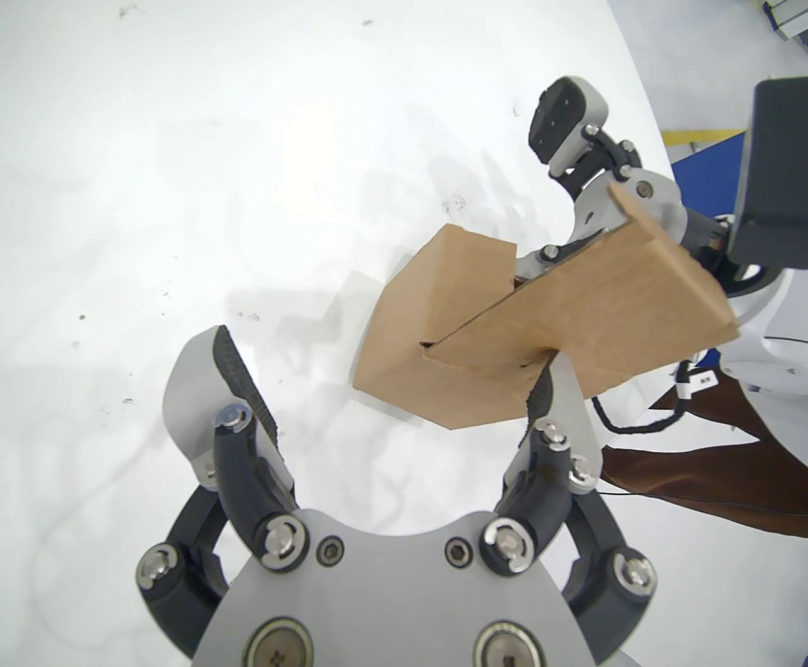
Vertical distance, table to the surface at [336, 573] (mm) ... 157
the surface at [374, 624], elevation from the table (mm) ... 166
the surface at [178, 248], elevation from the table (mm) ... 0
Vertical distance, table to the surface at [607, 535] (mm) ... 166
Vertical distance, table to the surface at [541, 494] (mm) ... 161
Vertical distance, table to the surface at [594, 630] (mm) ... 176
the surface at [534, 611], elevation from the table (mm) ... 175
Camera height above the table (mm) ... 212
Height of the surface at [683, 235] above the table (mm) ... 127
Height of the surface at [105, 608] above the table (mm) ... 0
